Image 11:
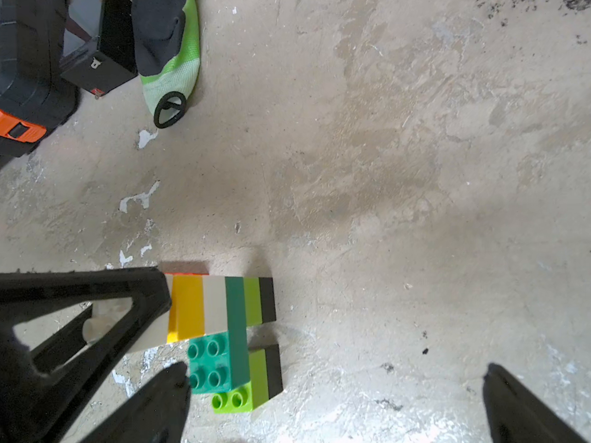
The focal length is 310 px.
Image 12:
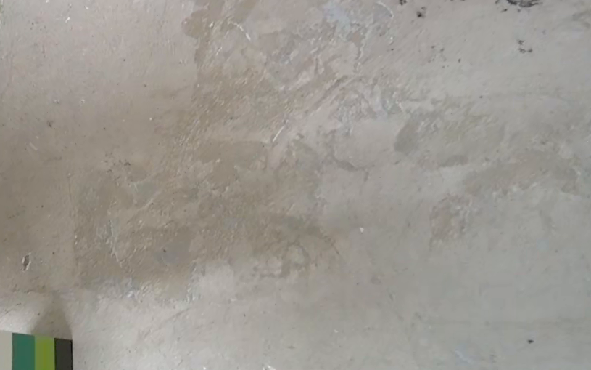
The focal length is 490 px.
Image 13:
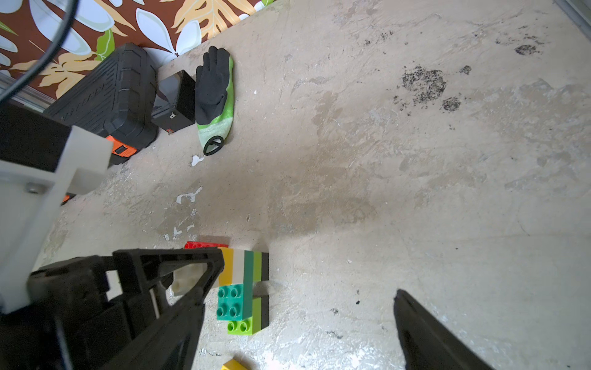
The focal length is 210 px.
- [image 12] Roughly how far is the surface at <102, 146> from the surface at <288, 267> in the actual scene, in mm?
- The distance separating the surface at <102, 146> and the surface at <288, 267> is roughly 131 mm.
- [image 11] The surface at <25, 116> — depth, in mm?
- The surface at <25, 116> sits 413 mm from the camera.
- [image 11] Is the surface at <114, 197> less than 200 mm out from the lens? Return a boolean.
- False
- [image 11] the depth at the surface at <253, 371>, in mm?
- From the lens, the surface at <253, 371> is about 216 mm away.
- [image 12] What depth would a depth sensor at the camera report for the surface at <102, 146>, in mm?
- The surface at <102, 146> appears at a camera distance of 286 mm.
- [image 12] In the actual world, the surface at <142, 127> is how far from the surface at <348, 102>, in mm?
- The Euclidean distance from the surface at <142, 127> to the surface at <348, 102> measures 117 mm.
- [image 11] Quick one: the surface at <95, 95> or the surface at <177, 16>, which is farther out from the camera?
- For the surface at <177, 16> versus the surface at <95, 95>, the deeper object is the surface at <95, 95>.
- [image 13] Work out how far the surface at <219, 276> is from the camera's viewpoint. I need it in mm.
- The depth of the surface at <219, 276> is 195 mm.
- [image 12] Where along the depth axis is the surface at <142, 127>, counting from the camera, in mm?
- The range from the camera to the surface at <142, 127> is 288 mm.
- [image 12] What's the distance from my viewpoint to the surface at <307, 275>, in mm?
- The range from the camera to the surface at <307, 275> is 256 mm.
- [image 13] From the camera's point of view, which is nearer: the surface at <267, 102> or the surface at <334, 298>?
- Looking at the surface at <267, 102> and the surface at <334, 298>, what sits nearer the lens is the surface at <334, 298>.
